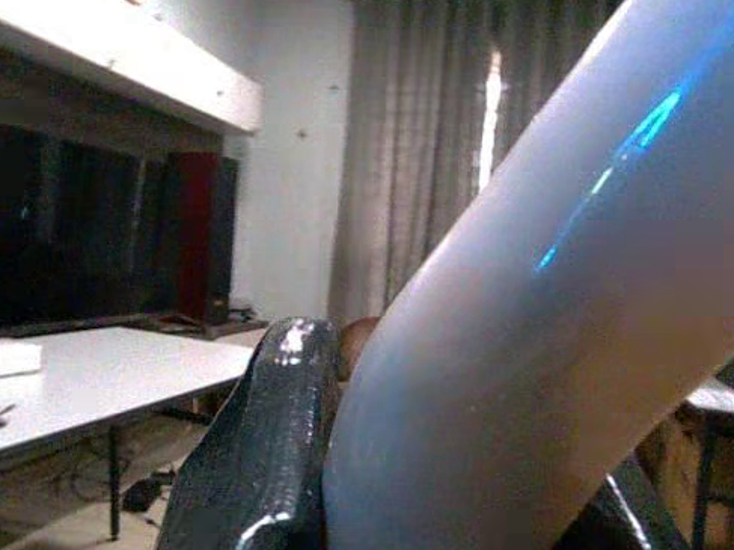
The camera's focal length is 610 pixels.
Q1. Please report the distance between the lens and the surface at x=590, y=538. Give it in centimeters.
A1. ~5.9 cm

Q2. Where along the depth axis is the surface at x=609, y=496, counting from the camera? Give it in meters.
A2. ~0.061 m

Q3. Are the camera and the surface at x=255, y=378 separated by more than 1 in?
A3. Yes

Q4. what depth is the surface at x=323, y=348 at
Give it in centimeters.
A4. ~7.8 cm

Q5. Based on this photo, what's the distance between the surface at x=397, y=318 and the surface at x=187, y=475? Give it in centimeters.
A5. ~2.8 cm

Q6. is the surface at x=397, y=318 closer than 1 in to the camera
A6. No

